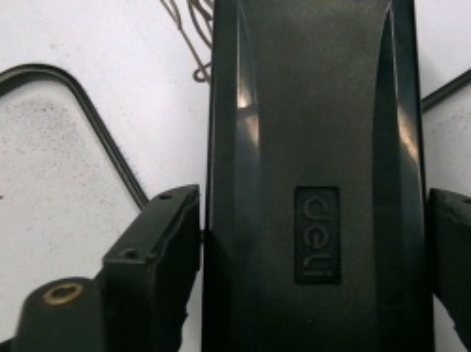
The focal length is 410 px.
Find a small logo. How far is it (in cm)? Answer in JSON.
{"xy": [317, 202], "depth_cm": 8.0}
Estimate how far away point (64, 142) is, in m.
0.13
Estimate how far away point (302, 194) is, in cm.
8.0
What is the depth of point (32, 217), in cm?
12.5
